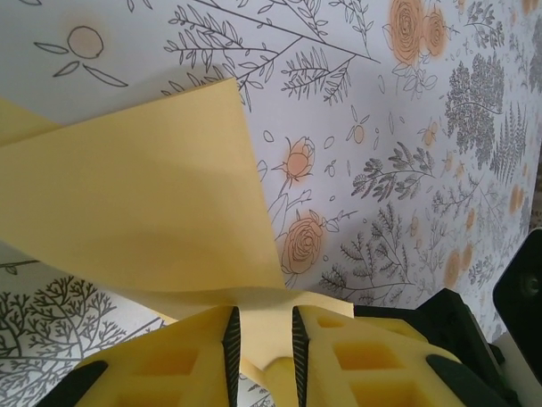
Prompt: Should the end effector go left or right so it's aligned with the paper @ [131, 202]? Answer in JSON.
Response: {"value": "left"}

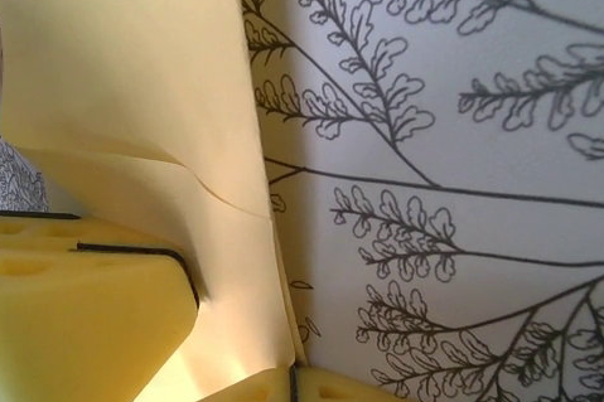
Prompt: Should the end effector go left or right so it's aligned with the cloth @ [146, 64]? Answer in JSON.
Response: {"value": "left"}

